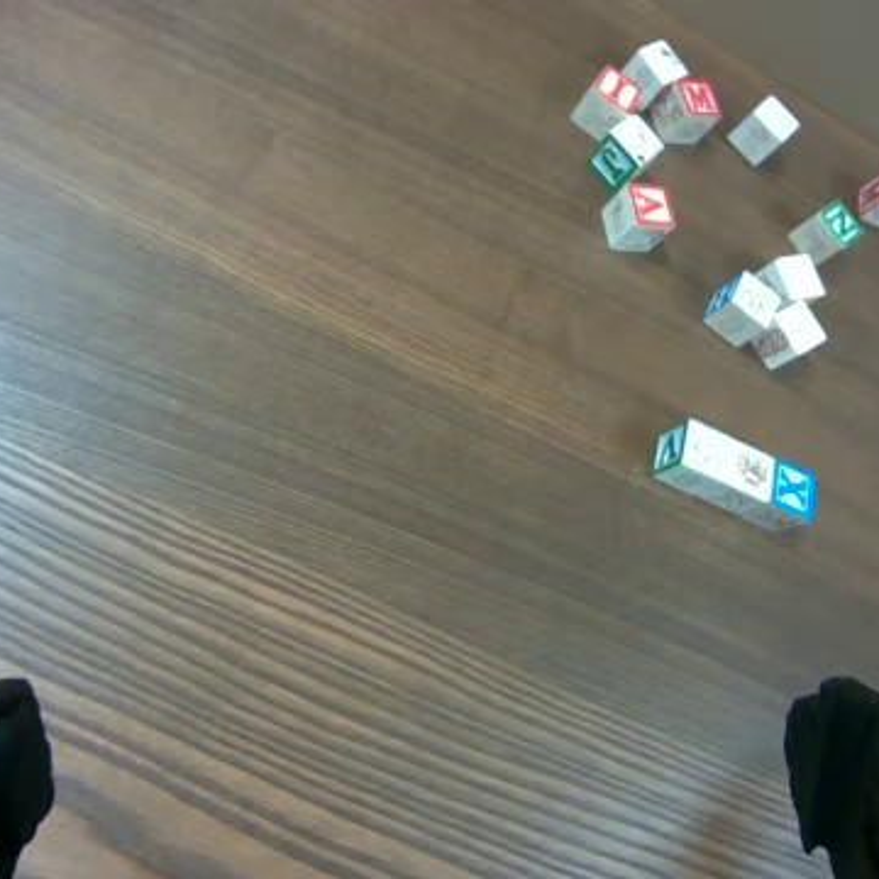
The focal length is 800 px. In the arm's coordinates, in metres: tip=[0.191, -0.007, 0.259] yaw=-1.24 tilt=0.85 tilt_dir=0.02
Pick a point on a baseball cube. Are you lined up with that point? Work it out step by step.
Baseball cube: pixel (638, 211)
Going straight down, the gripper lands at: (214, 722)
Offset right in the picture: about 0.220 m
Offset up in the picture: about 0.296 m
Picture right, in the arm's axes = (cos(yaw), sin(yaw)) = (cos(-1.24), sin(-1.24)) = (0.325, -0.946)
Picture up, in the arm's axes = (-sin(yaw), cos(yaw)) = (0.946, 0.325)
Move = offset right * picture right + offset up * picture up = 0.220 * (0.325, -0.946) + 0.296 * (0.946, 0.325) = (0.352, -0.112) m
Goal = tip + move = (0.191, -0.007) + (0.352, -0.112) = (0.543, -0.119) m
Distance to move = sqrt(0.352^2 + (-0.112)^2) = 0.369 m
Lined up (within 0.02 m)? 0.369 >= 0.02, so no
